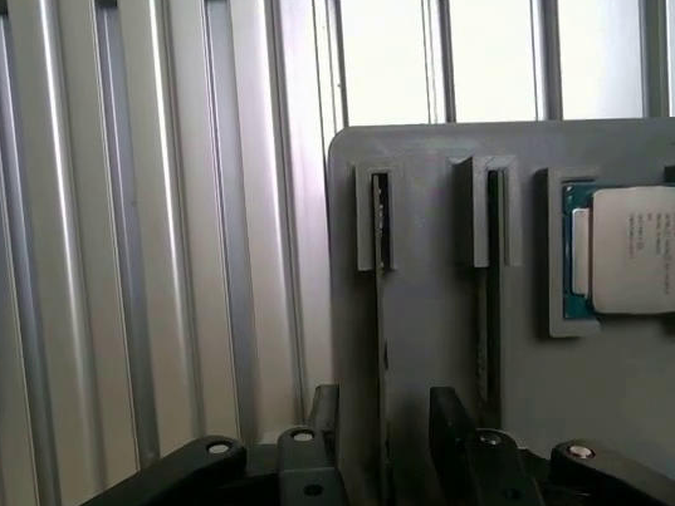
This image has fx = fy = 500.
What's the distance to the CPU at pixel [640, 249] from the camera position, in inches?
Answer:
~6.4 inches
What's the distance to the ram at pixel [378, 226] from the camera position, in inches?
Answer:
~6.2 inches
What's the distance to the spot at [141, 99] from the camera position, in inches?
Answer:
~7.4 inches
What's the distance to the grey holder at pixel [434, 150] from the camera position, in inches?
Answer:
~6.9 inches
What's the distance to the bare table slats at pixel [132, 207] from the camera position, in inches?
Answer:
~7.5 inches
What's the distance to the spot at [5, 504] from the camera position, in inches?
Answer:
~7.5 inches
